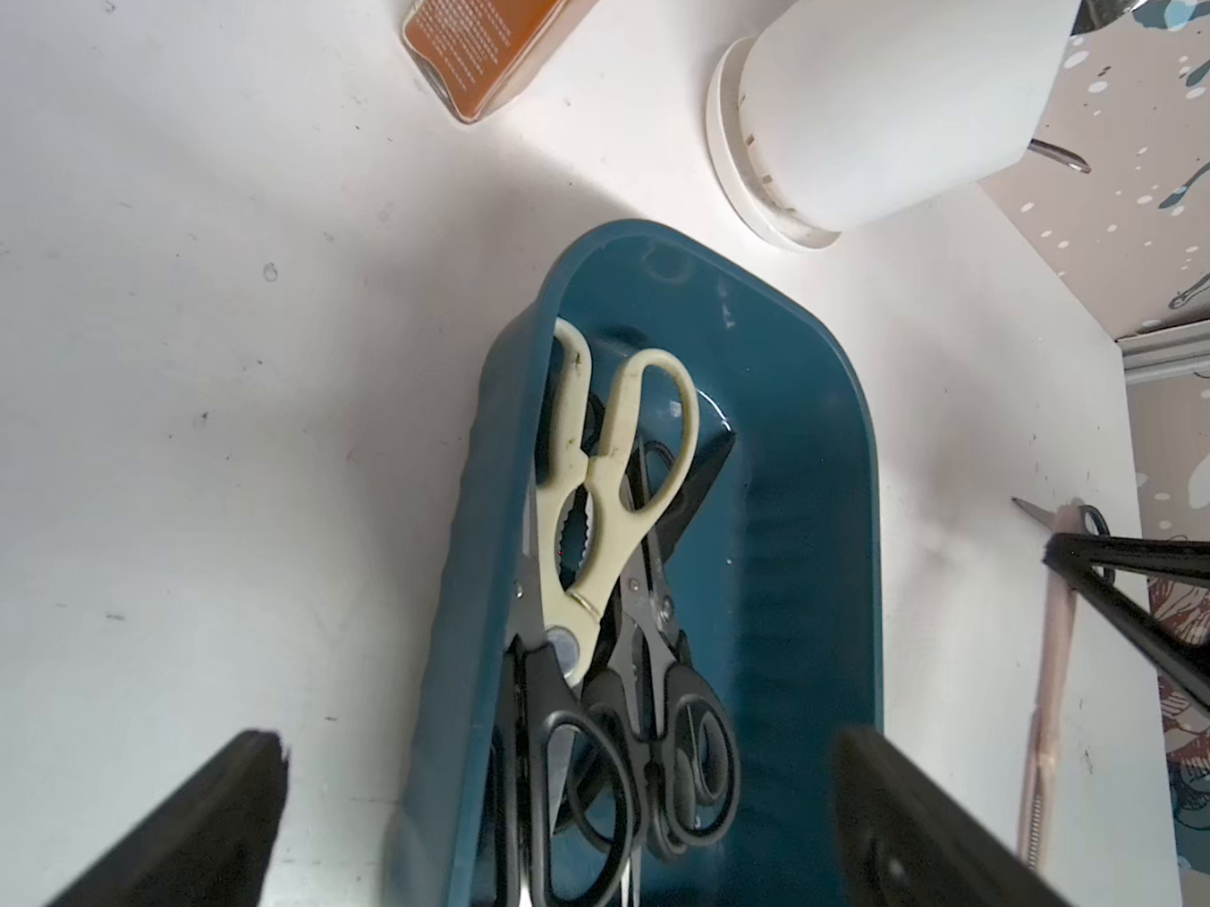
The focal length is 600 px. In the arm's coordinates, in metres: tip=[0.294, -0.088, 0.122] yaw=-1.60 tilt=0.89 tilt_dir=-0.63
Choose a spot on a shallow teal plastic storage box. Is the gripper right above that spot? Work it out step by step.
Shallow teal plastic storage box: pixel (807, 538)
Spot straight below the gripper: (351, 661)
Error right in the picture ≈ 0.176 m
Error up in the picture ≈ 0.036 m
Picture right, in the arm's axes = (cos(yaw), sin(yaw)) = (cos(-1.60), sin(-1.60)) = (-0.029, -1.000)
Picture up, in the arm's axes = (-sin(yaw), cos(yaw)) = (1.000, -0.029)
Move = error right * picture right + error up * picture up = 0.176 * (-0.029, -1.000) + 0.036 * (1.000, -0.029) = (0.031, -0.177) m
Target = tip + move = (0.294, -0.088) + (0.031, -0.177) = (0.325, -0.265) m
Length of the move = sqrt(0.031^2 + (-0.177)^2) = 0.180 m
Lined up (within 0.02 m)? 0.180 >= 0.02, so no
